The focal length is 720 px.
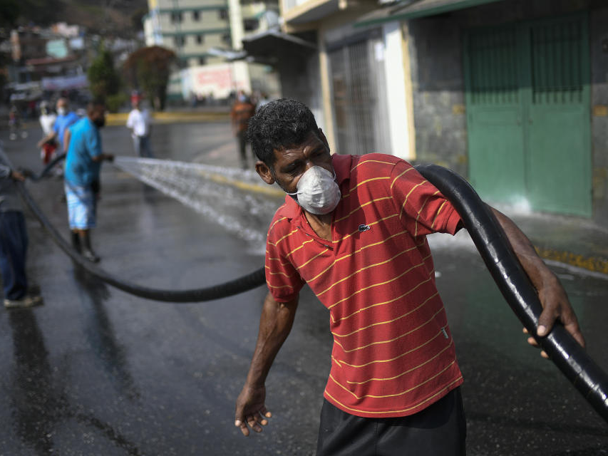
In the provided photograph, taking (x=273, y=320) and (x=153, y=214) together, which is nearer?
(x=273, y=320)

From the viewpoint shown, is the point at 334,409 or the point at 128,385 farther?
the point at 128,385

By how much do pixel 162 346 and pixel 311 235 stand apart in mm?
3606

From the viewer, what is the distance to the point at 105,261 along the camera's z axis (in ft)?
28.1

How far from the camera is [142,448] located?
3894 millimetres

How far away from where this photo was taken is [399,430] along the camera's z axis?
2199 millimetres

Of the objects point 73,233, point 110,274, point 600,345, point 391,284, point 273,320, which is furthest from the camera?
point 73,233

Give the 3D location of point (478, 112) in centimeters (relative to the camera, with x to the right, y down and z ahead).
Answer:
(237, -157, 982)

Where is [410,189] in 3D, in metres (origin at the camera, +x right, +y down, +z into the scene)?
(0.31, -0.11, 2.09)

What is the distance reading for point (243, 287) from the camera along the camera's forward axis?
3629 millimetres

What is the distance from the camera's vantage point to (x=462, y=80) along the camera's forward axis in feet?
32.8

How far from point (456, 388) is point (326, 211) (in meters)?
0.72

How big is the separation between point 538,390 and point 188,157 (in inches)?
673

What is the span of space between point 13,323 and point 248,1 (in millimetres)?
65981

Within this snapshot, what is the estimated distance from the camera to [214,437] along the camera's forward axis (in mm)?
3974

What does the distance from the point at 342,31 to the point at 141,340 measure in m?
10.3

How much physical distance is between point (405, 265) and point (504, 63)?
7.69 meters

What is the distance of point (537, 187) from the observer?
902 centimetres

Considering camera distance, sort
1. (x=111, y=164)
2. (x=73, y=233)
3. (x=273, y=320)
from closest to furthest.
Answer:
1. (x=273, y=320)
2. (x=73, y=233)
3. (x=111, y=164)

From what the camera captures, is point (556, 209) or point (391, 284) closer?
point (391, 284)

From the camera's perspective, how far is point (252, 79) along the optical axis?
59634mm

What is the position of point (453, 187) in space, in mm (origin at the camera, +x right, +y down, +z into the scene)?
(425, -114, 2047)

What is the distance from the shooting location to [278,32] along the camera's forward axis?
16263mm
